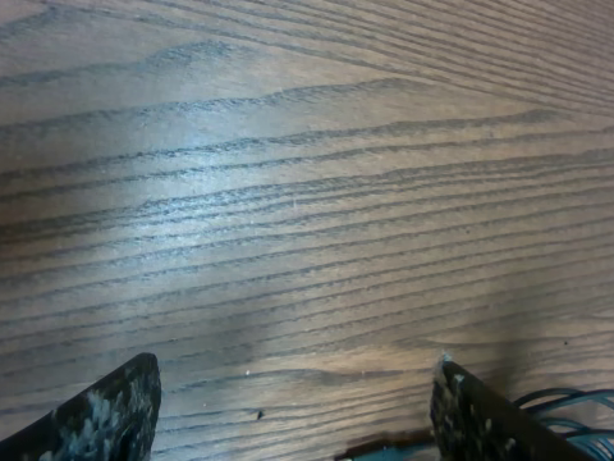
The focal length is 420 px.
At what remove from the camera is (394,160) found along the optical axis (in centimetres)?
18.5

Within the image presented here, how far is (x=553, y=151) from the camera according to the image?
23.3cm

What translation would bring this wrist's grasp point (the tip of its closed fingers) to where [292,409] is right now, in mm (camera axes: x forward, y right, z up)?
(76, -4, -40)

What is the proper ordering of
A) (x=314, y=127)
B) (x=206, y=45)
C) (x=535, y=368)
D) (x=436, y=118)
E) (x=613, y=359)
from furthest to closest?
(x=613, y=359)
(x=535, y=368)
(x=436, y=118)
(x=314, y=127)
(x=206, y=45)

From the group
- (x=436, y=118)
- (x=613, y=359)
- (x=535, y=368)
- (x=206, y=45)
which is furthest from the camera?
(x=613, y=359)

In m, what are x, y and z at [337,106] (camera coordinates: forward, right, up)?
(0.171, 0.012, 0.051)

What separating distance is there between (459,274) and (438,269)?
0.049ft

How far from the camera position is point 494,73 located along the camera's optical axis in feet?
0.686

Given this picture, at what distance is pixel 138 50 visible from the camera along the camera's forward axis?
136mm

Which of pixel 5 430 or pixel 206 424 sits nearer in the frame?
pixel 5 430

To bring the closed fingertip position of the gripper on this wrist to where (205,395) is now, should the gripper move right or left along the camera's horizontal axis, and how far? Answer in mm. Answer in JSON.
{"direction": "left", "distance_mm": 36}

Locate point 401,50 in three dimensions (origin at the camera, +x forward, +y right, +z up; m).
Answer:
(0.183, 0.041, 0.079)

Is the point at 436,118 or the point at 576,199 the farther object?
the point at 576,199

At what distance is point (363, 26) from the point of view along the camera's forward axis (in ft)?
0.571

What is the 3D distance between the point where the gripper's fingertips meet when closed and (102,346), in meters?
0.079

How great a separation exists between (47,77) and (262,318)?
109 mm

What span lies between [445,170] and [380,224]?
0.045 meters

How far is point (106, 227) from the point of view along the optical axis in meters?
0.136

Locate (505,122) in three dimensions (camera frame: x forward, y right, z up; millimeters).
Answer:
(215, 103, 56)

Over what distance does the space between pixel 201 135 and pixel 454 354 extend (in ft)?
0.527

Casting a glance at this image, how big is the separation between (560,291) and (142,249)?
0.764 feet

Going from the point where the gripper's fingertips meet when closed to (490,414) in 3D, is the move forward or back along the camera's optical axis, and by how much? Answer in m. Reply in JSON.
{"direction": "back", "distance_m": 0.026}

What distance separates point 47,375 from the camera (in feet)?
0.430

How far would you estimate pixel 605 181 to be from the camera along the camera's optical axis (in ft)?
0.846

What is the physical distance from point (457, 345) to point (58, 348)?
0.176 meters

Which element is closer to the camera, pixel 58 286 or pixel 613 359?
pixel 58 286

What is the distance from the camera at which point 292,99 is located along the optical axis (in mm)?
162
